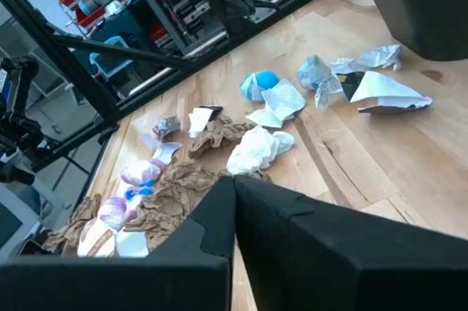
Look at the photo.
Q1. how far forward must the claw go to be level with the scattered trash @ 262,145
A1. About 221 mm

Q2. What's the lateral misalignment of the scattered trash @ 262,145 relative to the jaws?
A2. Right by 51 mm

